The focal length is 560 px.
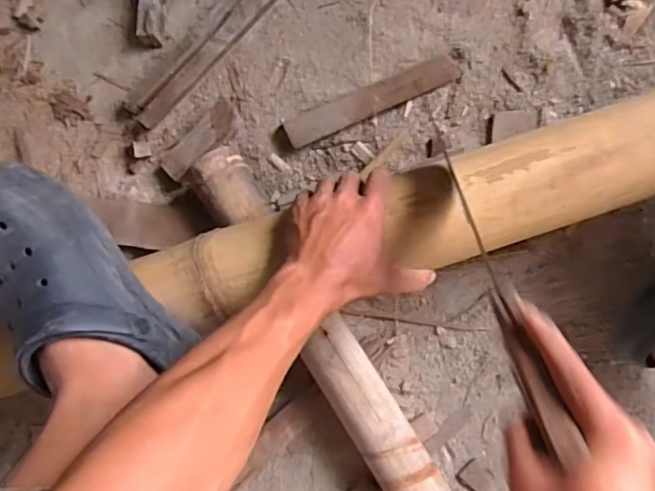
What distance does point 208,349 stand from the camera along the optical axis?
1.138 ft

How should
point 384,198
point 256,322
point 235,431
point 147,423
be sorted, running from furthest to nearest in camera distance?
point 384,198 → point 256,322 → point 235,431 → point 147,423

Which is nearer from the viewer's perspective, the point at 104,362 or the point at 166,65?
the point at 104,362

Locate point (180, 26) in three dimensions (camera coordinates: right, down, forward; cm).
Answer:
(-17.4, -26.4, 70.3)

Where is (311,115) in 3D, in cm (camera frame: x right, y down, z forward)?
(-1.7, -15.0, 65.7)

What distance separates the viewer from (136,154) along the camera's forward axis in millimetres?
679

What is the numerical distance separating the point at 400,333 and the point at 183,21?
1.501ft

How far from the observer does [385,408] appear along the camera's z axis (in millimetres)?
577

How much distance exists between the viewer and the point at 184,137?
68.0 centimetres

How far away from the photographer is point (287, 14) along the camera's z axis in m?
0.675

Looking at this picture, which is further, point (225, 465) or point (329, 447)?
point (329, 447)

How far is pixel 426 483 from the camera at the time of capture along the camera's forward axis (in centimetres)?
56.4

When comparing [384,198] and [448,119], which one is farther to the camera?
[448,119]

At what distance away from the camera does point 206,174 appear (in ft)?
2.025

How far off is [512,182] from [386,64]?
0.843 feet

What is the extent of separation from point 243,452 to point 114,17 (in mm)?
604

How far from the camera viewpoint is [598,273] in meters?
0.613

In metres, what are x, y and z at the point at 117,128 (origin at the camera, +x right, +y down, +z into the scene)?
(-0.247, -0.139, 0.698)

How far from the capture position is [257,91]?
2.202 feet

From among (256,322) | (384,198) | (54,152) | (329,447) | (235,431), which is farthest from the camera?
(54,152)

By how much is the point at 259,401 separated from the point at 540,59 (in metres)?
0.524

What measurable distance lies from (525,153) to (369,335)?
0.918 ft

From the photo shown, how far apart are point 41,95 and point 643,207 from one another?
72.3 cm
